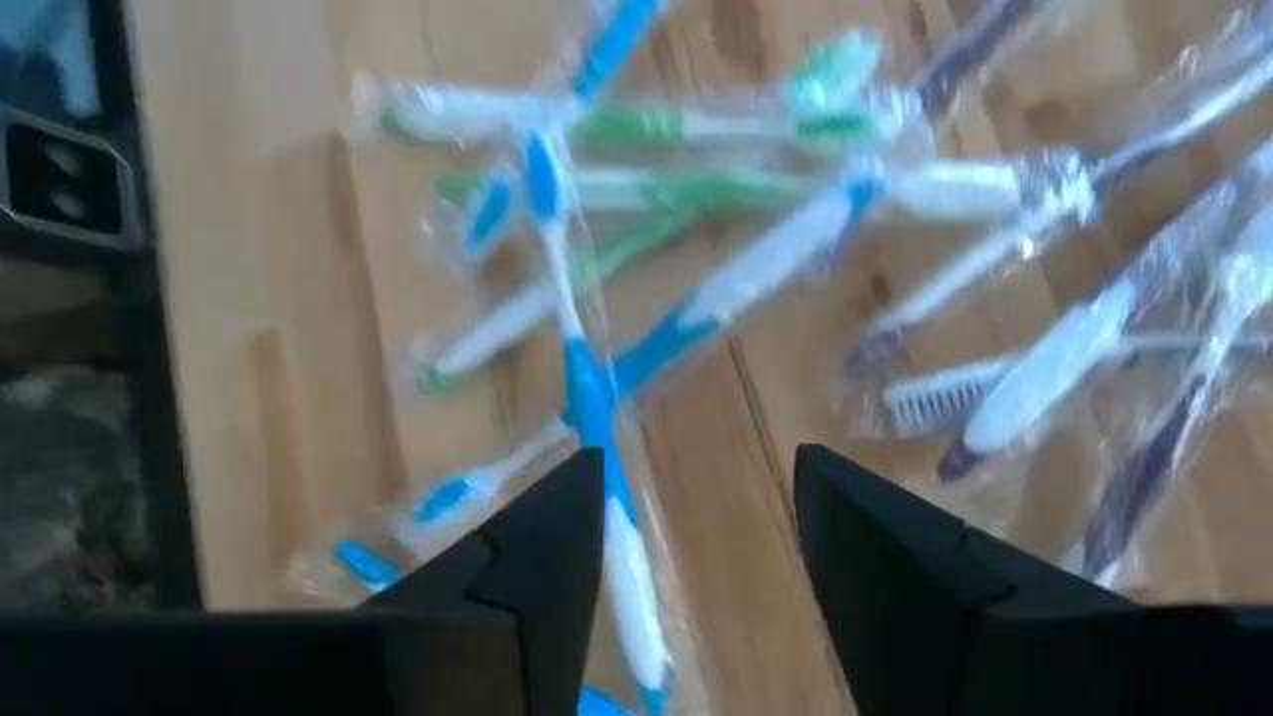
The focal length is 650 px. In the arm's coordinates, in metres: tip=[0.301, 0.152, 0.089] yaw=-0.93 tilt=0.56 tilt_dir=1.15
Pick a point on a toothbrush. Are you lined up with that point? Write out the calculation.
Toothbrush: pixel (1134, 490)
Going straight down, the gripper lands at: (773, 454)
Gap right in the image ≈ 0.096 m
Gap up in the image ≈ -0.008 m
Image right, in the arm's axes = (cos(yaw), sin(yaw)) = (cos(-0.93), sin(-0.93)) = (0.598, -0.802)
Image up, in the arm's axes = (-sin(yaw), cos(yaw)) = (0.802, 0.598)
Move = gap right × image right + gap up × image up = 0.096 × (0.598, -0.802) + (-0.008) × (0.802, 0.598) = (0.051, -0.082) m
Goal = tip + move = (0.301, 0.152) + (0.051, -0.082) = (0.352, 0.070) m
Length of the move = √(0.051² + (-0.082)²) = 0.097 m
Lined up (within 0.02 m)? 0.097 ≥ 0.02, so no
